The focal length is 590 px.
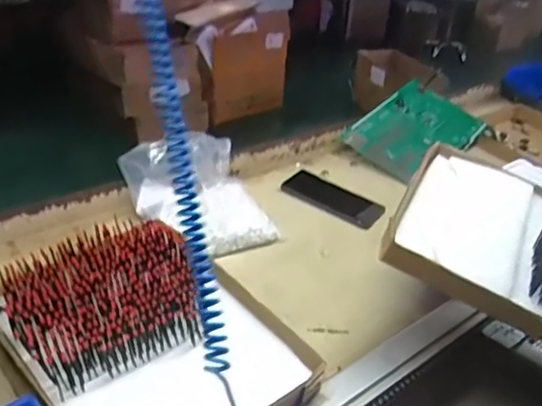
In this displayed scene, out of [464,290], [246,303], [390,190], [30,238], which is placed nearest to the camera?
[464,290]

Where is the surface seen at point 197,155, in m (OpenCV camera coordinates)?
(-0.099, -0.064, 0.801)

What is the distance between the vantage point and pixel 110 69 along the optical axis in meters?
2.566

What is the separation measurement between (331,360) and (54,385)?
0.966ft

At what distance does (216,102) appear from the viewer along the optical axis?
2844 mm

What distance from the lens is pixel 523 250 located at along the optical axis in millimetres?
641

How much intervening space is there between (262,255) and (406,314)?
215 mm

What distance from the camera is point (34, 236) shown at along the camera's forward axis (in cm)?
75.9

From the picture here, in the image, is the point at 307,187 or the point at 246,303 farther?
the point at 307,187

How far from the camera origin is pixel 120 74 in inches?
99.55

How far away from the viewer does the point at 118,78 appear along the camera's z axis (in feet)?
8.369

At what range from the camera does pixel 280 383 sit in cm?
58.0

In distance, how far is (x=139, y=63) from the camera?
2.448m

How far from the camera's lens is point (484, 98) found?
1392 millimetres

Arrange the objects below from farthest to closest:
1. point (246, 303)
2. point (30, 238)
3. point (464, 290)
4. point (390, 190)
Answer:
point (390, 190) > point (30, 238) > point (246, 303) > point (464, 290)

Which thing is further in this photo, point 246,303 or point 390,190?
point 390,190

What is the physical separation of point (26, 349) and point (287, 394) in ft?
0.833

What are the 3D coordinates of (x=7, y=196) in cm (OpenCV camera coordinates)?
(-107.3, -2.4, 246.4)

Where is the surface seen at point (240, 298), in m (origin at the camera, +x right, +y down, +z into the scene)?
(-0.033, 0.107, 0.651)

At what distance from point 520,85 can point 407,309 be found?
92.4 cm

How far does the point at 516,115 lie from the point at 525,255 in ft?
2.437

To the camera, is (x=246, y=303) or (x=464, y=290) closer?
(x=464, y=290)

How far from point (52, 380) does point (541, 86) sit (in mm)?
1260
